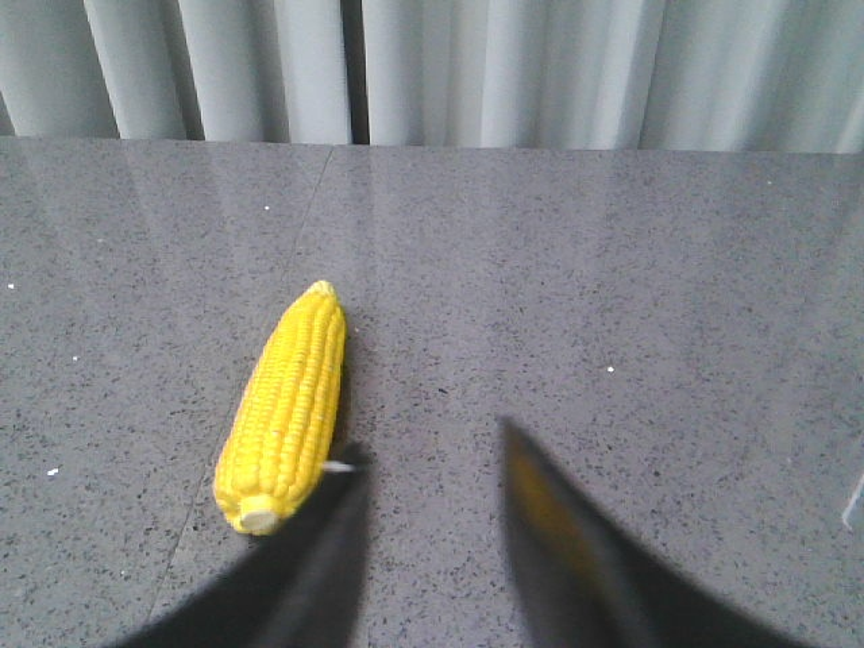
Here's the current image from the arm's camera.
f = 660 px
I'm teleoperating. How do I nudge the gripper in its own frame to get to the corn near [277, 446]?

72 millimeters to the left, 93 millimeters down and 162 millimeters forward

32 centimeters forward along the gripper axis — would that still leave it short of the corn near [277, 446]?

no

